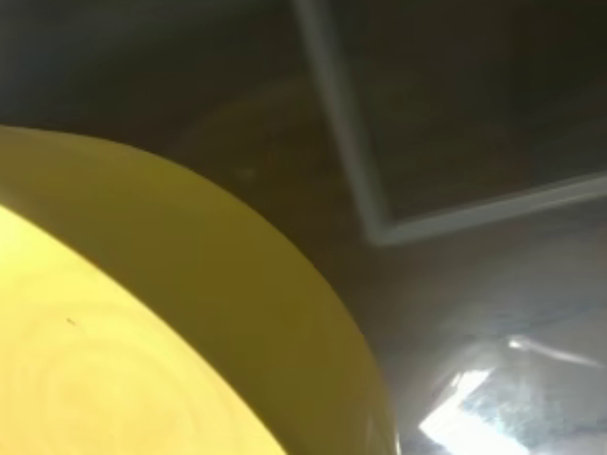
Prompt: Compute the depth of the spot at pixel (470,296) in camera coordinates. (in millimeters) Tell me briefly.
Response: The distance from the camera to the spot at pixel (470,296) is 130mm.

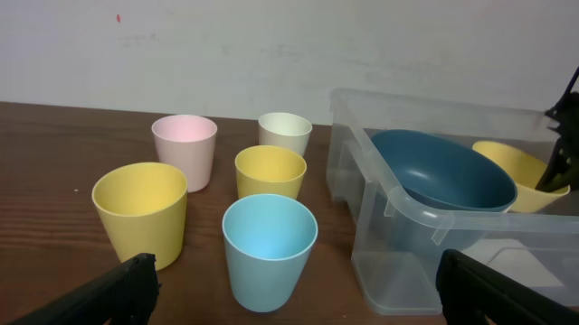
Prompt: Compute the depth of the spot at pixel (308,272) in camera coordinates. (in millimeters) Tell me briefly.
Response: The distance from the camera to the spot at pixel (308,272) is 302mm.

